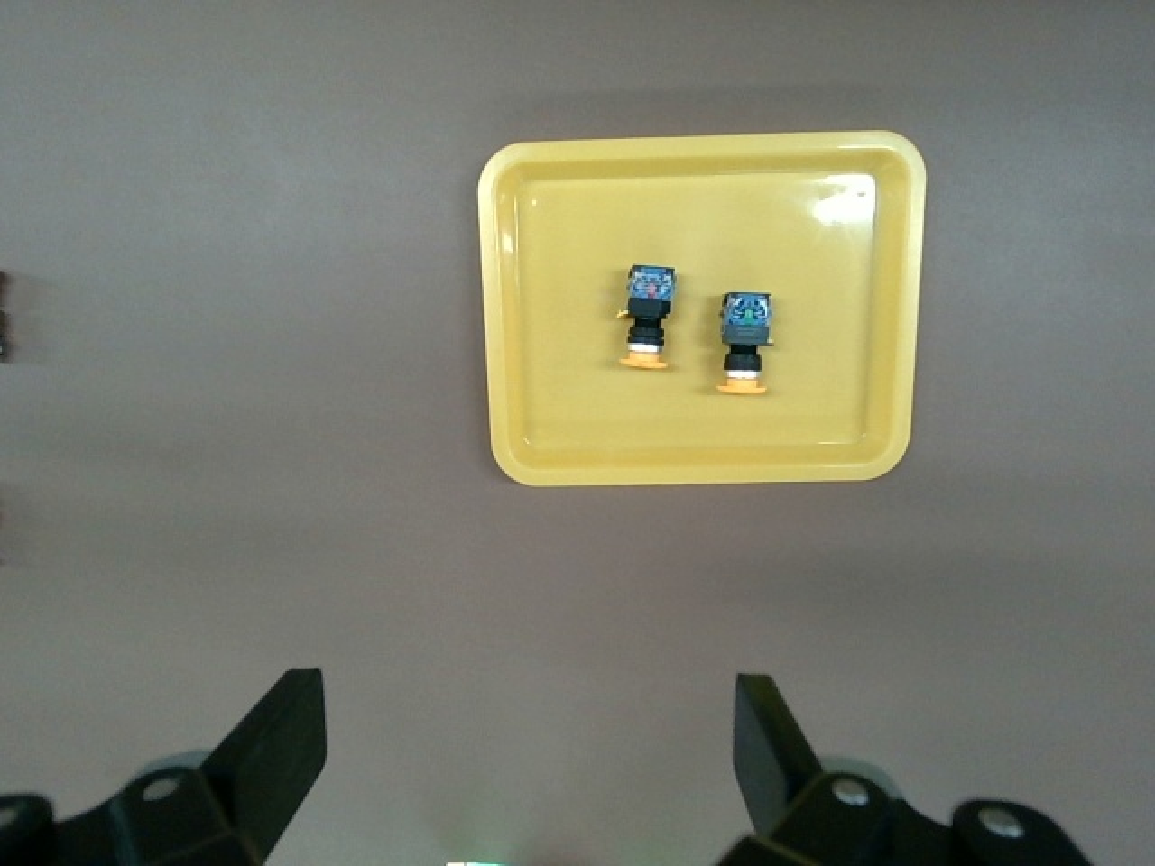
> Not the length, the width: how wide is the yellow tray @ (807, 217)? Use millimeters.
329 millimeters
